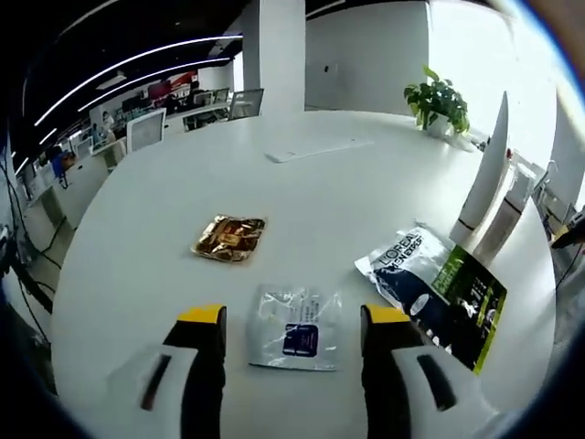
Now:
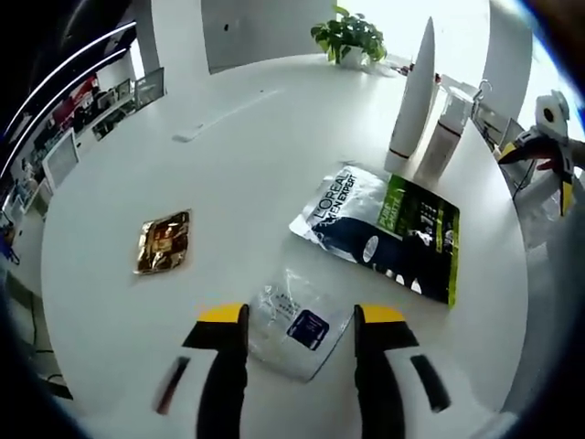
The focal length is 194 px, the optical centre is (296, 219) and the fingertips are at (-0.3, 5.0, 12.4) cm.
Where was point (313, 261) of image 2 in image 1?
[366, 299]
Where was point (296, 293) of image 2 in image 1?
[331, 312]
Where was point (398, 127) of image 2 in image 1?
[470, 199]
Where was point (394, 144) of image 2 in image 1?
[463, 215]
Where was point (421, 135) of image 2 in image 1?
[488, 210]
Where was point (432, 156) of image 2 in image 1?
[494, 232]
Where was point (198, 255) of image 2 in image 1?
[261, 259]
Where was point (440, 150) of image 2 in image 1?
[501, 226]
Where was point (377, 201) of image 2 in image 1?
[437, 265]
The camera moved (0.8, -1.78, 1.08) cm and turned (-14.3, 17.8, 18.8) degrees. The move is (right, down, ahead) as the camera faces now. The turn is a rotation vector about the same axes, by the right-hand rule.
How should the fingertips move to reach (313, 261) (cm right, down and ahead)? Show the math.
In image 1: (366, 299)
Lens distortion: too large to triangulate
Depth: about 14.2 cm
Right of the camera = (x - centre x) * depth / focal length = (313 - 296) * 14.2 / 194 = 1.2 cm
Down from the camera = (y - centre y) * depth / focal length = (261 - 219) * 14.2 / 194 = 3.1 cm
Offset = (right, down, depth) - fingertips = (1.2, 3.1, 14.2) - (-0.3, 5.0, 12.4) = (1.5, -1.9, 1.8) cm
Between the fingers? no
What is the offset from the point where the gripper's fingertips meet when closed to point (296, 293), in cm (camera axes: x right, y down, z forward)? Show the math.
In image 1: (331, 312)
Lens distortion: too large to triangulate
Depth: about 12.8 cm
Right of the camera: about 0.0 cm
Down from the camera: about 5.2 cm
Offset = (right, down, depth) - fingertips = (0.0, 5.2, 12.8) - (-0.3, 5.0, 12.4) = (0.3, 0.2, 0.4) cm
Between the fingers? yes
